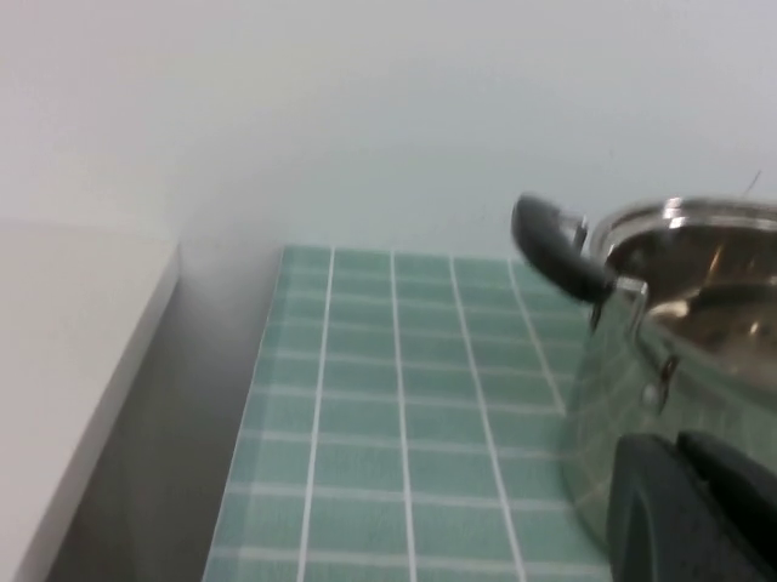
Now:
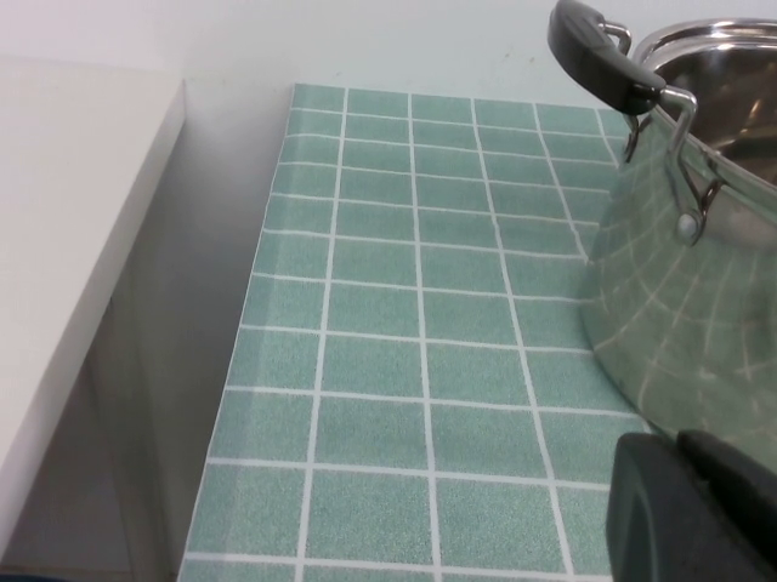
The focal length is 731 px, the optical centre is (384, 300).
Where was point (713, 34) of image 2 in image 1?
[664, 214]
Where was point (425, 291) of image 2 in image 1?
[409, 448]
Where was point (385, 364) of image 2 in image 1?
[371, 523]
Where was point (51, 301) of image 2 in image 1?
[43, 462]
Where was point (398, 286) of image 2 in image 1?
[383, 443]
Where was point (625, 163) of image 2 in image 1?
[593, 328]
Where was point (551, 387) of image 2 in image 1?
[536, 544]
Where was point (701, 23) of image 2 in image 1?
[653, 203]
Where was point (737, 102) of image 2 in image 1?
[695, 264]
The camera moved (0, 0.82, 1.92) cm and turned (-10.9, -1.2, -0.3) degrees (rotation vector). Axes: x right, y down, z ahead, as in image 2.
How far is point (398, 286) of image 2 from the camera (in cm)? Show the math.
Match in image 1: (383, 443)
Lens distortion: small
Without the rotation = (383, 443) rotated by (10.9, 1.2, 0.3) degrees = (398, 302)
Shift in y = 302 - 286 = 16 px
Pixels from centre = 302 - 300 = 2 px
Depth = (focal length * move down - pixels from centre * move ahead) / shift = (731 * 0.82 - 2 * 1.92) / 16 = (599.42 - 3.84) / 16 = 595.58 / 16 = 37.2 cm
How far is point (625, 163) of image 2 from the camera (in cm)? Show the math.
Match in image 1: (593, 328)
Lens distortion: small
Without the rotation = (593, 328) rotated by (10.9, 1.2, 0.3) degrees = (612, 189)
Shift in y = 189 - 163 = 26 px
Pixels from centre = 189 - 300 = -111 px
Depth = (focal length * move down - pixels from centre * move ahead) / shift = (731 * 0.82 - (-111) * 1.92) / 26 = (599.42 - (-213.12)) / 26 = 812.54 / 26 = 31.3 cm
